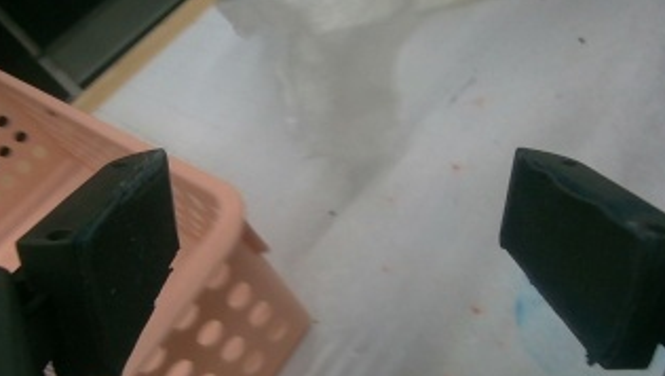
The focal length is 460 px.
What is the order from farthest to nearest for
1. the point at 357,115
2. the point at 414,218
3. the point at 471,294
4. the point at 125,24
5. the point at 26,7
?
1. the point at 125,24
2. the point at 26,7
3. the point at 357,115
4. the point at 414,218
5. the point at 471,294

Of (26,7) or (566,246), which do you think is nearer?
(566,246)

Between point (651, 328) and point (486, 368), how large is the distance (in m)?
0.10

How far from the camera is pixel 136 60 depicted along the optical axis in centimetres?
46.8

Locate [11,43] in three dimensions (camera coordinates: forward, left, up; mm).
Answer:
(1352, 968, 437)

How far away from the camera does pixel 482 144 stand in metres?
0.22

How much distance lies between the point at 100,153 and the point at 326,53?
6.33 inches

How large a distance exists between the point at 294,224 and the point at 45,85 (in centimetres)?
157.7

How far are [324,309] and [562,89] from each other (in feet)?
0.51

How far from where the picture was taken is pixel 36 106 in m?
0.26

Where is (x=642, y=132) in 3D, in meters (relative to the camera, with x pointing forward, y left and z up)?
(0.196, -0.129, 0.023)

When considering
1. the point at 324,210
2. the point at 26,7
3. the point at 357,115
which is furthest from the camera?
the point at 26,7

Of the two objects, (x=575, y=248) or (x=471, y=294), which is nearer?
(x=575, y=248)

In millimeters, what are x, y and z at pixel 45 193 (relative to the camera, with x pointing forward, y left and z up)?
(328, 212, -4)

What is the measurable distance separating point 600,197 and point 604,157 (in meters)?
0.13

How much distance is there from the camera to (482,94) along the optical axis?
9.51 inches

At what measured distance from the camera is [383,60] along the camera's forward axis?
0.29 m

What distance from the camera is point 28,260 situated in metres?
0.07

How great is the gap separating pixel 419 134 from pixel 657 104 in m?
0.10

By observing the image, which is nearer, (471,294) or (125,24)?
(471,294)

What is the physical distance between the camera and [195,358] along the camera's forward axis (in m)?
0.14

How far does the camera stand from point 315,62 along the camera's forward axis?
0.31 meters

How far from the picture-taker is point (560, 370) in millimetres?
150
